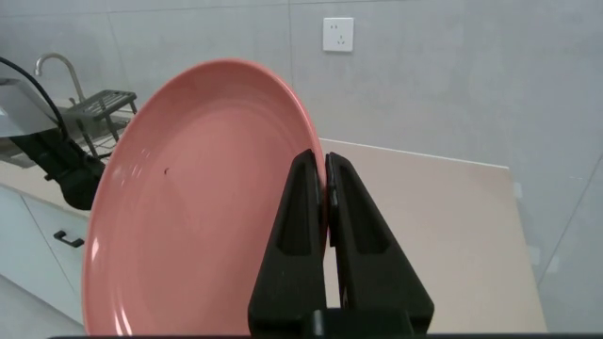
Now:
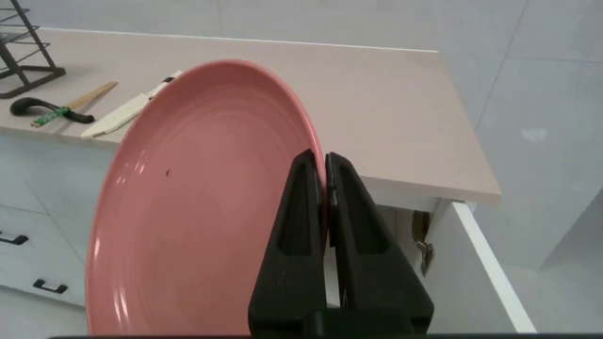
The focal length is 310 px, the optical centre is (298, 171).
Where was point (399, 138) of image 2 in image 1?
[452, 297]
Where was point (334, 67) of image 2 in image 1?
[395, 184]
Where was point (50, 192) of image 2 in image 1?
hidden
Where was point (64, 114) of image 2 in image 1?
hidden
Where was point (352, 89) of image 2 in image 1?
[411, 218]
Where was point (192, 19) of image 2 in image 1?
hidden
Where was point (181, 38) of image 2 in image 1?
hidden
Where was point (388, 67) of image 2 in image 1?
[452, 190]
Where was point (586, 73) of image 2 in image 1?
out of view
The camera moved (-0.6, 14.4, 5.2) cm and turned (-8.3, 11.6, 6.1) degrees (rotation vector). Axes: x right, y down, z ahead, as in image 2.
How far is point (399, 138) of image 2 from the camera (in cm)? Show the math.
In image 1: (452, 297)
Lens distortion: small
Corrected for the turn = (452, 297) rotated by (8.3, -11.6, -6.1) degrees = (384, 228)
Parallax in y = 228 - 138 = 90 px
Pixels from centre = 228 - 171 = 57 px
Depth = (focal length * move down - pixels from centre * move ahead) / parallax = (310 * 14.4 - 57 * 5.2) / 90 = (4464 - 296.4) / 90 = 4167.6 / 90 = 46.3 cm
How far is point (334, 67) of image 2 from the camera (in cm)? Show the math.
In image 1: (395, 184)
Lens distortion: small
Corrected for the turn = (395, 184) rotated by (8.3, -11.6, -6.1) degrees = (328, 133)
Parallax in y = 133 - 67 = 66 px
Pixels from centre = 133 - 171 = -38 px
Depth = (focal length * move down - pixels from centre * move ahead) / parallax = (310 * 14.4 - (-38) * 5.2) / 66 = (4464 - (-197.6)) / 66 = 4661.6 / 66 = 70.6 cm
